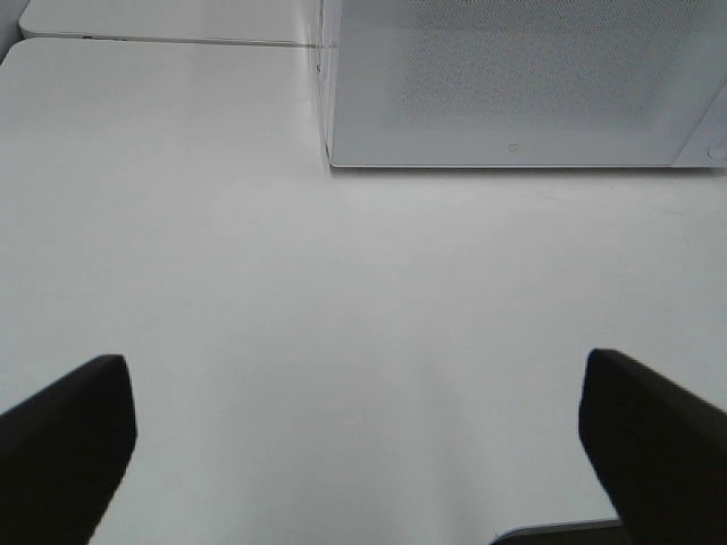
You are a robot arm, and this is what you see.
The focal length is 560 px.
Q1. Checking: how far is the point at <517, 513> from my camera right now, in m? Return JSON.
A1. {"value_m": 0.35}

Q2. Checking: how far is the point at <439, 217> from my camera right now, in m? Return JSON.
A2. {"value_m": 0.51}

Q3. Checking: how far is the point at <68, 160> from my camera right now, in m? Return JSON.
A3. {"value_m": 0.52}

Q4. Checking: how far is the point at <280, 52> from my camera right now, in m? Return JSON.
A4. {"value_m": 0.68}

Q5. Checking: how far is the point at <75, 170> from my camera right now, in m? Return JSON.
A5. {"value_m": 0.51}

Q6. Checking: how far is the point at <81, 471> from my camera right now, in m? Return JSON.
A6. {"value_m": 0.10}

